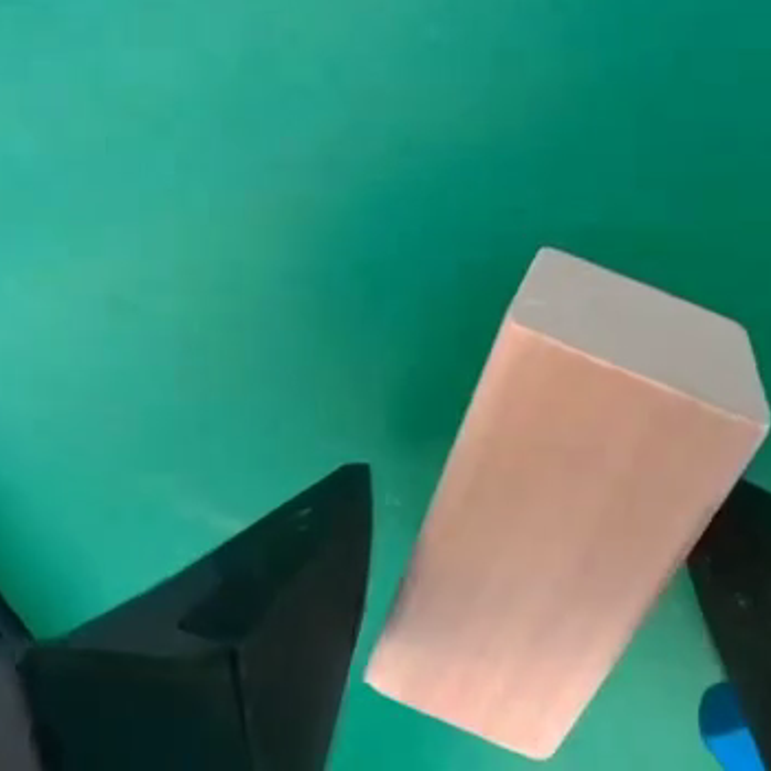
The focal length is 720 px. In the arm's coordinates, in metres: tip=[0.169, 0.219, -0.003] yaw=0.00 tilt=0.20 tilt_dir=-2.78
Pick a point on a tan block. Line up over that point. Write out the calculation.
Tan block: pixel (600, 474)
Going straight down, the gripper lands at: (527, 506)
Gap right in the picture ≈ 0.010 m
Gap up in the picture ≈ 0.019 m
Picture right, in the arm's axes = (cos(yaw), sin(yaw)) = (cos(0.00), sin(0.00)) = (1.000, 0.000)
Picture up, in the arm's axes = (-sin(yaw), cos(yaw)) = (0.000, 1.000)
Move = gap right × picture right + gap up × picture up = 0.010 × (1.000, 0.000) + 0.019 × (0.000, 1.000) = (0.010, 0.019) m
New position = tip + move = (0.169, 0.219) + (0.010, 0.019) = (0.179, 0.238) m
Length of the move = √(0.010² + 0.019²) = 0.021 m
Lined up to begin with (within 0.02 m)? 0.021 ≥ 0.02, so no
